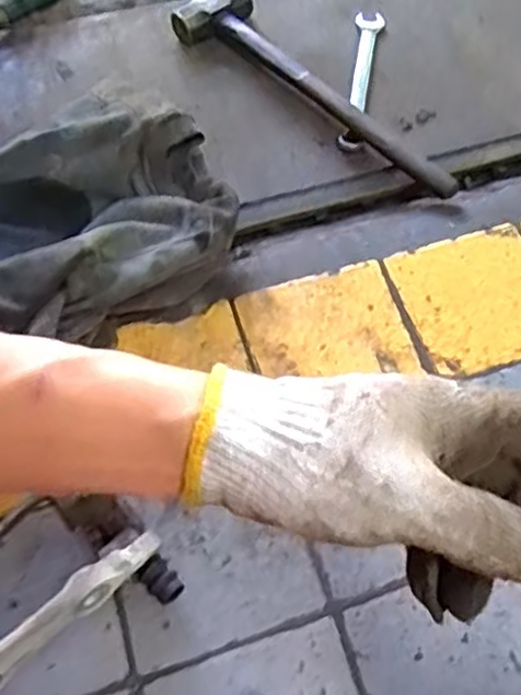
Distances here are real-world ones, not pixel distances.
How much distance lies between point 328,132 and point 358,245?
0.575ft

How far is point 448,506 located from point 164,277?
0.456 metres

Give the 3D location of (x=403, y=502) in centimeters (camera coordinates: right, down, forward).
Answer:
(5.3, 5.7, 26.6)

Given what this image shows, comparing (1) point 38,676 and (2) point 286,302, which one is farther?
(2) point 286,302

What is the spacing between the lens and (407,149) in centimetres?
83.6

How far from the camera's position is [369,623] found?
0.572m

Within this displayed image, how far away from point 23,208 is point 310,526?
0.603m

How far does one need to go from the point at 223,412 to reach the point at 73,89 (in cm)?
75.0

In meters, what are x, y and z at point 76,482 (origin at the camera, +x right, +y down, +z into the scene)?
(-0.076, 0.057, 0.324)

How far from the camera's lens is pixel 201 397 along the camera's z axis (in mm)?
295

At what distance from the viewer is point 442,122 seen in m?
0.859

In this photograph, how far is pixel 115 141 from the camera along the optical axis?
751 millimetres

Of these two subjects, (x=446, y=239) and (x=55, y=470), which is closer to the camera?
(x=55, y=470)

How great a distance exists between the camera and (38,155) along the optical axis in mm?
768

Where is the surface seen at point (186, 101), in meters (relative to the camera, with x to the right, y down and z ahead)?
(-0.087, -0.300, 0.907)

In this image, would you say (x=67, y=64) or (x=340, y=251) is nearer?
(x=340, y=251)

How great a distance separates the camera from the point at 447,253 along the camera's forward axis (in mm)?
731

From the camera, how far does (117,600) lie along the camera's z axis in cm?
58.9

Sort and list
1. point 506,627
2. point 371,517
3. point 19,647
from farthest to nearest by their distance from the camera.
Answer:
point 506,627, point 19,647, point 371,517

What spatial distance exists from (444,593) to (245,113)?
697mm

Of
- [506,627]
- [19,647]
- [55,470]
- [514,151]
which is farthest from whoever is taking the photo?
[514,151]

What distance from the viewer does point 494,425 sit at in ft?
0.955

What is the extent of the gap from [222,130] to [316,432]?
26.18 inches
